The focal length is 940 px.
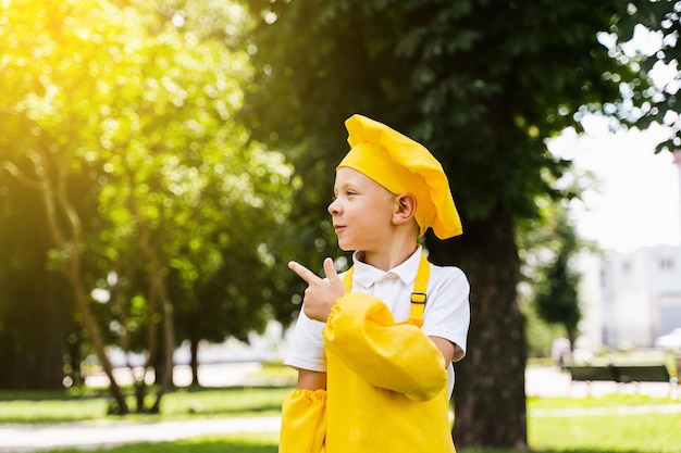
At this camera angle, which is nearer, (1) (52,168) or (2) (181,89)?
(2) (181,89)

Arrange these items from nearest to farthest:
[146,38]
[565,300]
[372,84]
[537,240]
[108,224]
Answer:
[372,84]
[146,38]
[108,224]
[537,240]
[565,300]

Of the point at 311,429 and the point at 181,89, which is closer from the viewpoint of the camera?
the point at 311,429

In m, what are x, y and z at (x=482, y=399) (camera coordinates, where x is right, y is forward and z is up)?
(1.59, 10.56, -1.94)

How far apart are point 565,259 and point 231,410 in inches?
1310

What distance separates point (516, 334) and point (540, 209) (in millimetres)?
1452

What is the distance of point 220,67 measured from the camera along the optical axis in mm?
18938

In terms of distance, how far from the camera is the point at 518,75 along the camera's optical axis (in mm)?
9422

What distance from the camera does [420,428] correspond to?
2.51 meters

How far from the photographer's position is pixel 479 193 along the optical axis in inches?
360

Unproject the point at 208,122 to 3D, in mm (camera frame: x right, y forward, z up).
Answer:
(-2572, 18297, 2032)

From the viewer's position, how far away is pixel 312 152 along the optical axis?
9.93 meters

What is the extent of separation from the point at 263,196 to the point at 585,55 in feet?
41.2

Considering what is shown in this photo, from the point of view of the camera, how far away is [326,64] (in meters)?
10.1

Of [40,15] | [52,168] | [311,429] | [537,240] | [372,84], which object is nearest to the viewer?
[311,429]

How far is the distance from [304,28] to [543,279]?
3896 centimetres

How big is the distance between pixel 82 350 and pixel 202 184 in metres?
21.8

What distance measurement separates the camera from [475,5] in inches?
368

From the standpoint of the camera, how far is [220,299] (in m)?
33.0

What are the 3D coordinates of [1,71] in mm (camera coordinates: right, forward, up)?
(-5257, 14586, 2413)

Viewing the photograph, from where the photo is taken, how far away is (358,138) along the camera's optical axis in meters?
2.74

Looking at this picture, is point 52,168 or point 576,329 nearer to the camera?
point 52,168

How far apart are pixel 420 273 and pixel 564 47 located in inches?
275
